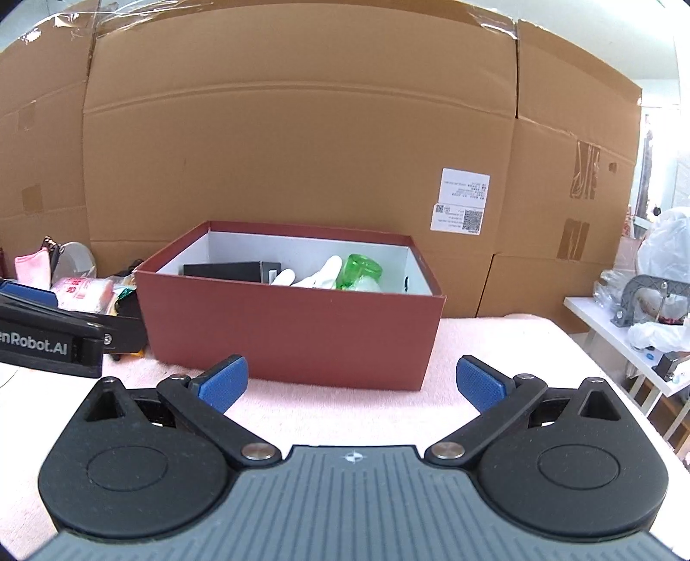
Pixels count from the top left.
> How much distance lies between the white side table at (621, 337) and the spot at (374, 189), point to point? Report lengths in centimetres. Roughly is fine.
around 47 centimetres
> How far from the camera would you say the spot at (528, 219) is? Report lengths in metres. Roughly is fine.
around 0.46 metres
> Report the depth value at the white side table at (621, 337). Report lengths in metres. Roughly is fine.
around 0.39 metres
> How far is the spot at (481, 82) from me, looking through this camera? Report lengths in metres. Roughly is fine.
around 0.37 metres
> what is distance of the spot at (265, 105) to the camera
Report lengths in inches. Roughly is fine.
around 15 inches
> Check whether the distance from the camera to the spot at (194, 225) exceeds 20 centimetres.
yes
